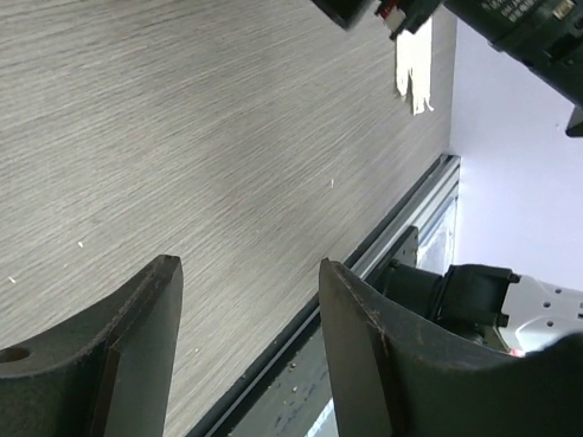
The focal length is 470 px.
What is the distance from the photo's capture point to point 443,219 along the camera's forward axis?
2.498 ft

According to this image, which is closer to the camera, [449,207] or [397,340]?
[397,340]

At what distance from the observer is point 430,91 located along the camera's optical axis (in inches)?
23.55

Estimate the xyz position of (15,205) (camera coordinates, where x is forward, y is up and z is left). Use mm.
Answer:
(189, 5, 117)

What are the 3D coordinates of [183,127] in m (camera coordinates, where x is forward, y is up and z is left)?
(0.260, 0.052, 0.062)

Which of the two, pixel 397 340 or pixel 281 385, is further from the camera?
pixel 281 385

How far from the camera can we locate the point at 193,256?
29.0 centimetres

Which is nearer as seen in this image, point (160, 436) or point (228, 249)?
point (160, 436)

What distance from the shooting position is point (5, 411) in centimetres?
4.7

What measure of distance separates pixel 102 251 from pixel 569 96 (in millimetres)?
237

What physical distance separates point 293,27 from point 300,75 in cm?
3.5

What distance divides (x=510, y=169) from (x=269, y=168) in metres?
0.546

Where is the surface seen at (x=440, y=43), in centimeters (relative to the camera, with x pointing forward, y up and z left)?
(59.1, 22.0, -18.6)

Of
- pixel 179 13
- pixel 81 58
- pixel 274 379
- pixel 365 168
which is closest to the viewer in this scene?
pixel 81 58

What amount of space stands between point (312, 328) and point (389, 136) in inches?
8.71

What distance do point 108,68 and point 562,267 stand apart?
31.06 inches

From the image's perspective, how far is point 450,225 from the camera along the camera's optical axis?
804mm

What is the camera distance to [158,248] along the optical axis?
0.863 feet

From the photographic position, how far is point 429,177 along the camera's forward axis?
0.691 metres

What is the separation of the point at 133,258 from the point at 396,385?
8.11 inches

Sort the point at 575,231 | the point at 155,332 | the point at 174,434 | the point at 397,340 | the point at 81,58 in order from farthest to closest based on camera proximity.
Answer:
the point at 575,231 → the point at 174,434 → the point at 81,58 → the point at 155,332 → the point at 397,340

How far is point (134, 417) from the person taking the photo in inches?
3.50

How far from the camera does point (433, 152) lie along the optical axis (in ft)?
2.146
